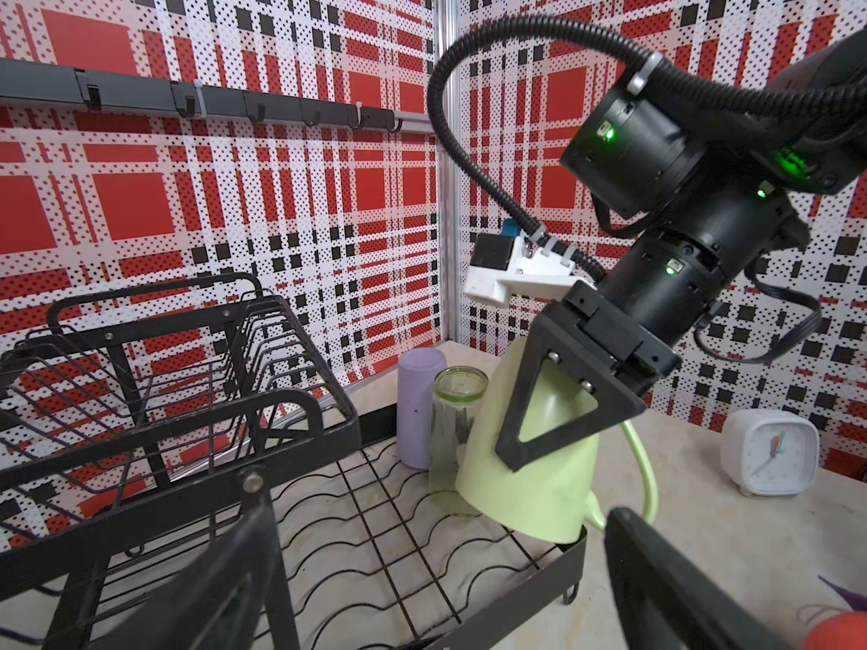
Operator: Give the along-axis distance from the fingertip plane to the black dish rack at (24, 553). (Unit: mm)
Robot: Approximately 17 mm
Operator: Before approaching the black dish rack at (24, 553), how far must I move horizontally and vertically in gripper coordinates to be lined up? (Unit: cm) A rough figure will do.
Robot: 14 cm left and 4 cm down
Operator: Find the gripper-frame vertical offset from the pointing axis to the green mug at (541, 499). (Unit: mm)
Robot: 91 mm down
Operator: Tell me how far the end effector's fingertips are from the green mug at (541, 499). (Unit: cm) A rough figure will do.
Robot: Approximately 14 cm
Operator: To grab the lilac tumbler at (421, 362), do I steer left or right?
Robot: Left
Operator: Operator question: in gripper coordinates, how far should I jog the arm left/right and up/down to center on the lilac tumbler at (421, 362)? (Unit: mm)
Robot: 18 mm left and 161 mm down
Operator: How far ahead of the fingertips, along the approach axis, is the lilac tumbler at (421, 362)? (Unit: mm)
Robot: Approximately 325 mm
